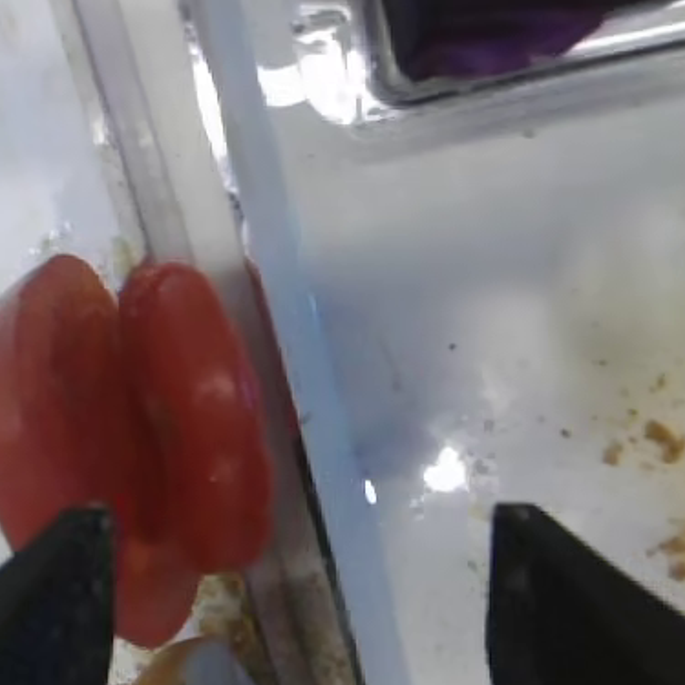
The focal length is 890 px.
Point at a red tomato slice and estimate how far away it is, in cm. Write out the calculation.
Position in the image: (189, 364)
Opposite edges: (163, 264), (243, 567)
Apparent size = √((243 − 163)² + (567 − 264)²) = 313 px
Physical size ≈ 5.9 cm
Depth = focal length × physical size ÷ apparent size = 890 × 5.9 ÷ 313 = 16.8 cm
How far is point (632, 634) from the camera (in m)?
0.083
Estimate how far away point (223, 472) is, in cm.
15.8
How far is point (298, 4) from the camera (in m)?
0.211
